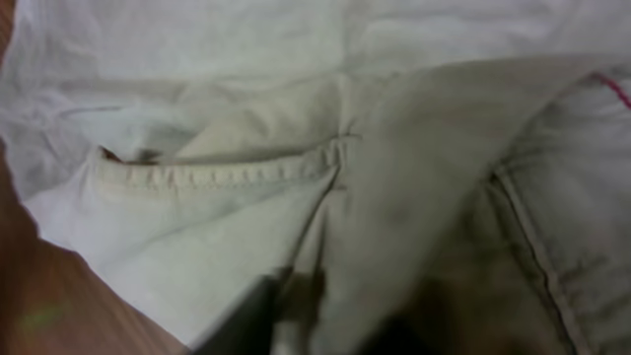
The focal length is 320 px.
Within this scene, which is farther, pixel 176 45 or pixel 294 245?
pixel 176 45

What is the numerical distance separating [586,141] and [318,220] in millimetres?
100

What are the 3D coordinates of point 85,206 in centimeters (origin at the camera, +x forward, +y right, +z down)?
(20.2, -14.5, 1.9)

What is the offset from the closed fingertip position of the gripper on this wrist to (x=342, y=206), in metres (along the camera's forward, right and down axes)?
(0.043, 0.013, -0.022)

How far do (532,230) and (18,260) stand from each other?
332 millimetres

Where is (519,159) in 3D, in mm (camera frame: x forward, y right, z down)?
(114, 74, -6)

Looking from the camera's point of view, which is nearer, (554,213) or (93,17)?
(554,213)

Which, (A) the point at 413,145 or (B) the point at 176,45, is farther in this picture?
(B) the point at 176,45

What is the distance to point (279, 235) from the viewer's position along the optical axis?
0.148 m

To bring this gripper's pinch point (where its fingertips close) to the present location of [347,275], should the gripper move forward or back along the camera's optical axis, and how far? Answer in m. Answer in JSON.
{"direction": "forward", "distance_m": 0.039}

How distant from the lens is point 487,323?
11.5 centimetres

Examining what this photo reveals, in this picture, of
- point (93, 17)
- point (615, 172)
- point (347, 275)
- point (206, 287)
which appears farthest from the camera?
point (93, 17)

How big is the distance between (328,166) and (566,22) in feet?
0.321

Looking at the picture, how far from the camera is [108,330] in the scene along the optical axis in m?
0.200

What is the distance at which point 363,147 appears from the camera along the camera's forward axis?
0.136 metres

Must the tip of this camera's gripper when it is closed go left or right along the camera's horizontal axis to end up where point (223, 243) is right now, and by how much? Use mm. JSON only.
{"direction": "left", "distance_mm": 45}

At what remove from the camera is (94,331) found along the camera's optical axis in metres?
0.206

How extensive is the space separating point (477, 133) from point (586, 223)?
45 millimetres

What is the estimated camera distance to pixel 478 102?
4.62 inches

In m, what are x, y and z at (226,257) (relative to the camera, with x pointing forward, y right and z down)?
(0.160, -0.043, 0.041)

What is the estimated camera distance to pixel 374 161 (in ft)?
0.440

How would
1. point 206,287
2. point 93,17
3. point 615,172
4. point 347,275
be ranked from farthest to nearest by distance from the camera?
point 93,17, point 206,287, point 347,275, point 615,172

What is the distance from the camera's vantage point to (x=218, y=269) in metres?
0.162

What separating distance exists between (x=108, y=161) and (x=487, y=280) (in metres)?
0.211

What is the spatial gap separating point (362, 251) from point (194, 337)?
10.3 centimetres

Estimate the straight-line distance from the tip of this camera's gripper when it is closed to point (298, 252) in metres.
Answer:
0.049

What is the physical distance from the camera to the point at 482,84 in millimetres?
118
